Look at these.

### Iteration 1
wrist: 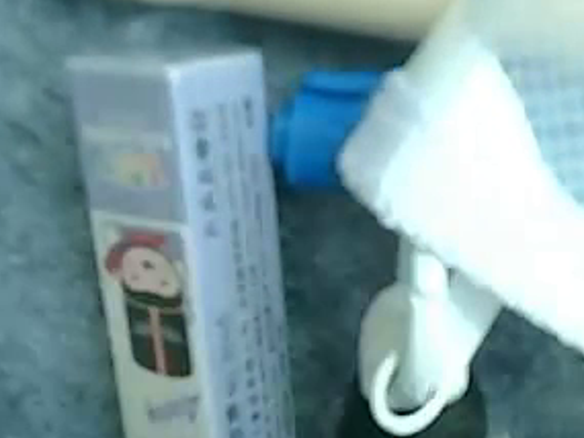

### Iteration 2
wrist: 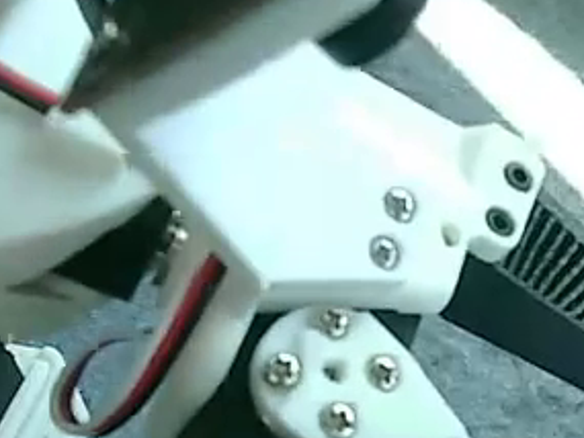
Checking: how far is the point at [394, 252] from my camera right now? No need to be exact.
It's roughly 6 inches from the lens.
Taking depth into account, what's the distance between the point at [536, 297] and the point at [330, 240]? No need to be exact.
The distance is about 2 inches.
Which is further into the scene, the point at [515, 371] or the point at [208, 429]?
I'd go with the point at [515, 371].
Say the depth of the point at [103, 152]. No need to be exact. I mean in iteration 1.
I'd say 4 inches.
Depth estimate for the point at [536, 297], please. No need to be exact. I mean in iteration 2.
That's 7 inches.
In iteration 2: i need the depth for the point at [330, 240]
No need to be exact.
The camera is 5 inches from the point at [330, 240].
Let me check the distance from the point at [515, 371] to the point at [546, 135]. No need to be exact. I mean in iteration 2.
roughly 6 inches
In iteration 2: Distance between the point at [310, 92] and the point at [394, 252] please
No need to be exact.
They're about 1 inch apart.
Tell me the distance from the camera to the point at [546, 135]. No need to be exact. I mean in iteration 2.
It's 17 inches away.
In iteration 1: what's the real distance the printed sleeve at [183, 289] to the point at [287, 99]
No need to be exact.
It's about 1 inch.
